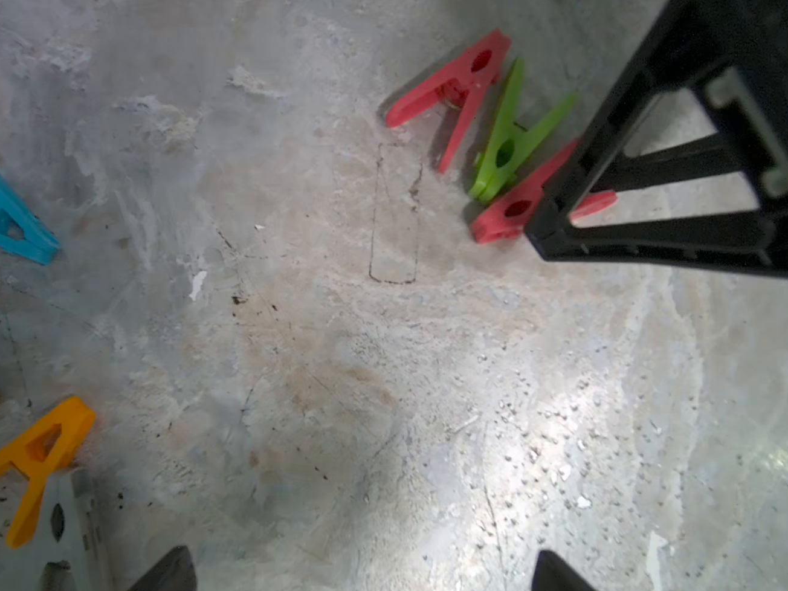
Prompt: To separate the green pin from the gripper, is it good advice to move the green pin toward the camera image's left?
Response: no

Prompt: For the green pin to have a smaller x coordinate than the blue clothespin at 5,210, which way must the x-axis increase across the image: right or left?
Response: left

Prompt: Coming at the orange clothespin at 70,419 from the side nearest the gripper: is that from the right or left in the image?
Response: right

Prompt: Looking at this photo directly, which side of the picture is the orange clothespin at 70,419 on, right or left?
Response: left

